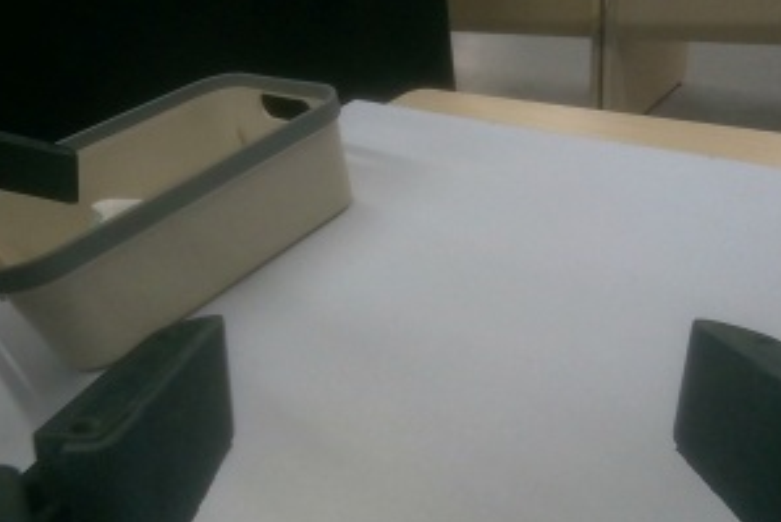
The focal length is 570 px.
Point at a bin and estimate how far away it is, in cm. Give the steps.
Pixel: (200, 213)
Opposite edges: (12, 303), (333, 89)
Apparent span = √((333 − 12)² + (303 − 89)²) = 386 px
Actual span ≈ 26.2 cm
Depth = focal length × actual span ÷ apparent span = 570 × 26.2 ÷ 386 = 38.7 cm
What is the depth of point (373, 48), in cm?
125.3
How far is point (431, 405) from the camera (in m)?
0.288
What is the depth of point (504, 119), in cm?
59.3
